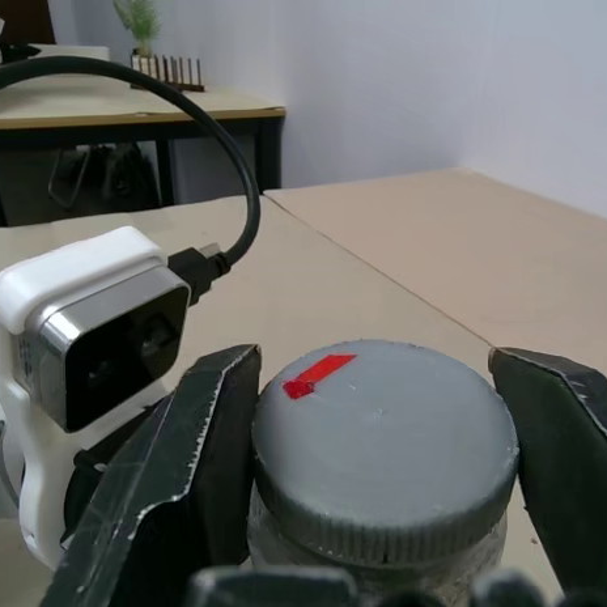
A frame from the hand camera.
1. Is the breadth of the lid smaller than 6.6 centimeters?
Yes.
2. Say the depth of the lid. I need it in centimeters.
8.2
